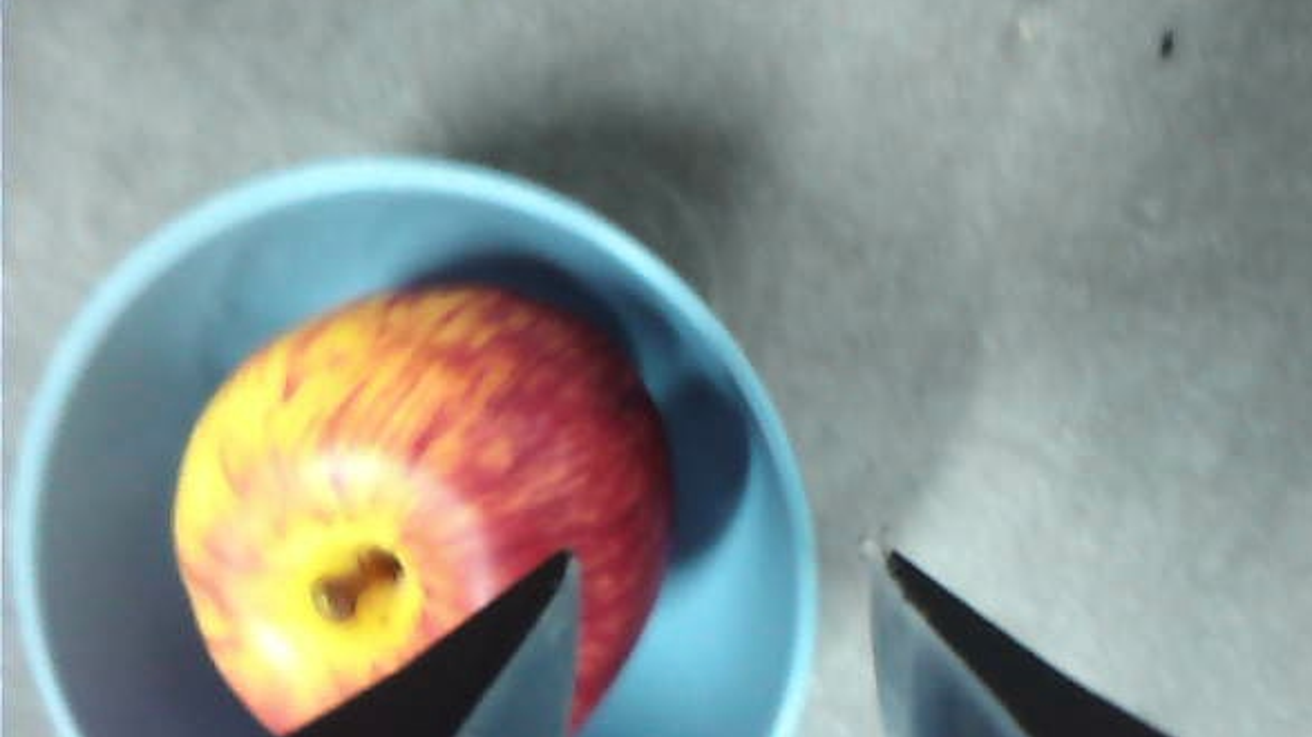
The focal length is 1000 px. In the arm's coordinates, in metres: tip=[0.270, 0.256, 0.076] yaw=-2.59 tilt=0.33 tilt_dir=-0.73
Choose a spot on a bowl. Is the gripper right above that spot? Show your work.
Bowl: pixel (772, 496)
Where the gripper would land: (754, 516)
Error right in the image ≈ 0.003 m
Error up in the image ≈ 0.005 m
Image right, in the arm's axes = (cos(yaw), sin(yaw)) = (cos(-2.59), sin(-2.59)) = (-0.852, -0.524)
Image up, in the arm's axes = (-sin(yaw), cos(yaw)) = (0.524, -0.852)
Move = error right * image right + error up * image up = 0.003 * (-0.852, -0.524) + 0.005 * (0.524, -0.852) = (0.000, -0.006) m
Goal = tip + move = (0.270, 0.256) + (0.000, -0.006) = (0.270, 0.250) m
Distance to move = sqrt(0.000^2 + (-0.006)^2) = 0.006 m
Lined up (within 0.02 m)? 0.006 < 0.02, so yes
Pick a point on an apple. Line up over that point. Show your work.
Apple: pixel (428, 505)
Where the gripper would land: (754, 516)
Error right in the image ≈ -0.042 m
Error up in the image ≈ 0.007 m
Image right, in the arm's axes = (cos(yaw), sin(yaw)) = (cos(-2.59), sin(-2.59)) = (-0.852, -0.524)
Image up, in the arm's axes = (-sin(yaw), cos(yaw)) = (0.524, -0.852)
Move = error right * image right + error up * image up = -0.042 * (-0.852, -0.524) + 0.007 * (0.524, -0.852) = (0.039, 0.016) m
Goal = tip + move = (0.270, 0.256) + (0.039, 0.016) = (0.309, 0.272) m
Distance to move = sqrt(0.039^2 + 0.016^2) = 0.042 m
Lined up already (within 0.02 m)? 0.042 >= 0.02, so no
